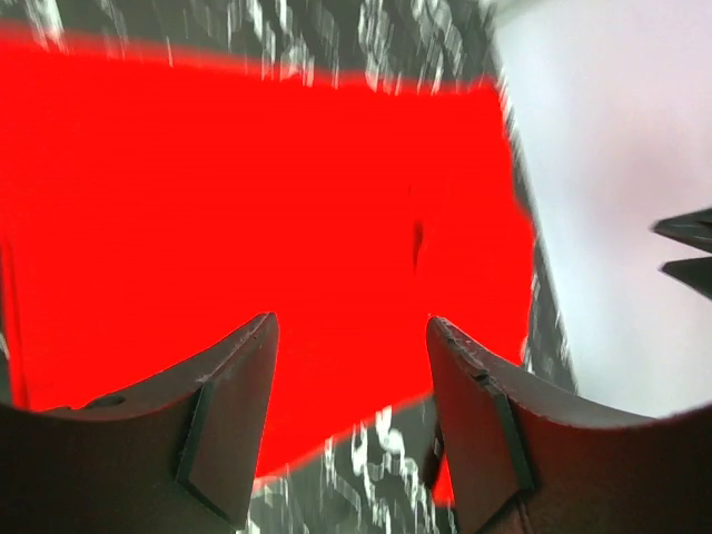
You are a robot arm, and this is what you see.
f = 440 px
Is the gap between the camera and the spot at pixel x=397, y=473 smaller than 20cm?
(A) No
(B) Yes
(A)
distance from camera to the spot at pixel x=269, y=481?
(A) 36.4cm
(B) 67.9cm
(A)
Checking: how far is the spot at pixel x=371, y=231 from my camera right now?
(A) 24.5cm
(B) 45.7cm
(B)
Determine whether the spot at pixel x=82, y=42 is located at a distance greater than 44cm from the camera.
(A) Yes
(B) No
(B)
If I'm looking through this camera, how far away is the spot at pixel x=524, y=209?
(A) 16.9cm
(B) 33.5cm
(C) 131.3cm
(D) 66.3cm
(D)
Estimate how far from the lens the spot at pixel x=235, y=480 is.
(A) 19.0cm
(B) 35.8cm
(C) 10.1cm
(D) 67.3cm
(C)
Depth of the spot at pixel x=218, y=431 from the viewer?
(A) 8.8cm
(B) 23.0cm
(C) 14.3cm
(A)
